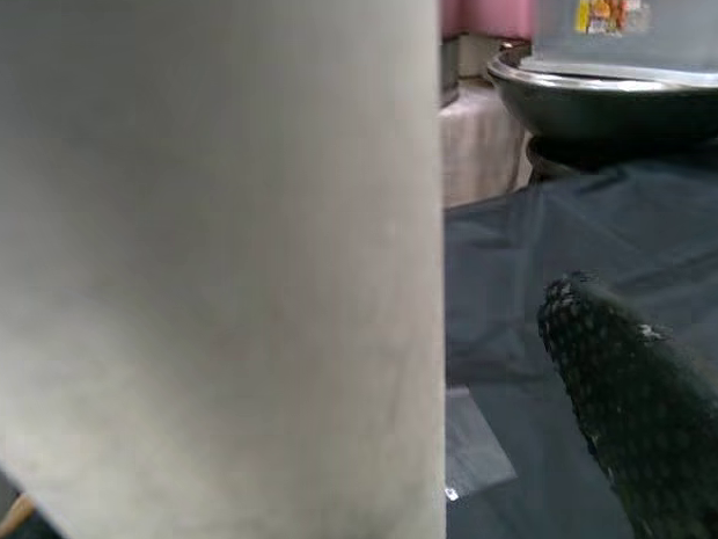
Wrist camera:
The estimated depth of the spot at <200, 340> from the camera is 5.1 cm.
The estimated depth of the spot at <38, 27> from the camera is 3.6 cm.
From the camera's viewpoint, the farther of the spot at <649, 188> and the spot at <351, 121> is the spot at <649, 188>.
